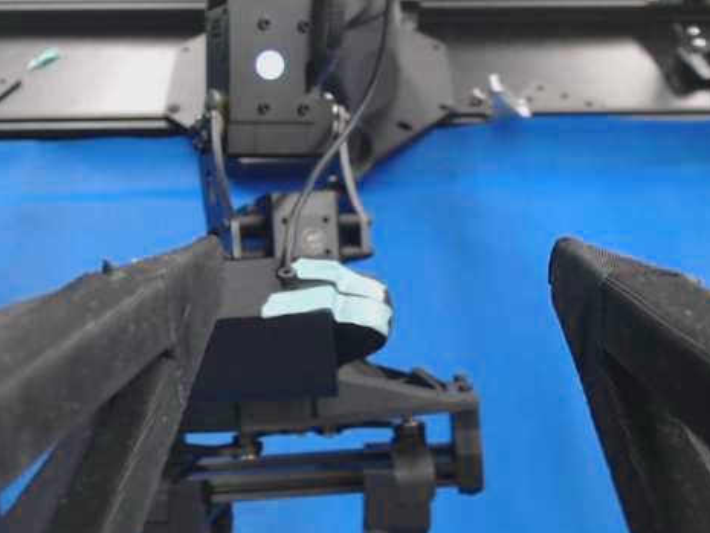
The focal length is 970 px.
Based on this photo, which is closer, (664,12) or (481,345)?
(481,345)

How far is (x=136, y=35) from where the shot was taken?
795 mm

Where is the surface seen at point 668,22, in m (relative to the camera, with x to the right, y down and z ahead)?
(0.266, -0.207, 0.812)

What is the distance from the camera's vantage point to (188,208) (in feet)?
2.090

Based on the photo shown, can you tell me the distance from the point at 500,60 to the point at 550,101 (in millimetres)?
66

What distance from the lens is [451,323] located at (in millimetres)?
570

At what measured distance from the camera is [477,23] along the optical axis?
80.9cm

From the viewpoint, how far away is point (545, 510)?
18.99 inches

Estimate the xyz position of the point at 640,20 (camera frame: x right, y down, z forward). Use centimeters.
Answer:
(24.2, -20.8, 81.1)

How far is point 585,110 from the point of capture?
2.318 ft

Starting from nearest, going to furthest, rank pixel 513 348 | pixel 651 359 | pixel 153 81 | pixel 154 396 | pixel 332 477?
1. pixel 651 359
2. pixel 154 396
3. pixel 332 477
4. pixel 513 348
5. pixel 153 81

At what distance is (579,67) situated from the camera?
762mm

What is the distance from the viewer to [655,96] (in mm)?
735

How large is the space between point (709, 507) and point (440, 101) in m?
0.584

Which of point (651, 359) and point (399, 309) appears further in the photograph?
point (399, 309)

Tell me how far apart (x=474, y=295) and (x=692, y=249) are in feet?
0.484

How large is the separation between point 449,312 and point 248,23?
268 mm

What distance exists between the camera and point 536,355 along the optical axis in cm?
55.3

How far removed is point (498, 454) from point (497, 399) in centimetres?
3.6

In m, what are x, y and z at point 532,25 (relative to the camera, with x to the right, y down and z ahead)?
(0.149, -0.203, 0.809)

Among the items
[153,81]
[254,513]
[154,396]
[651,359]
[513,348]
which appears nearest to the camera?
[651,359]
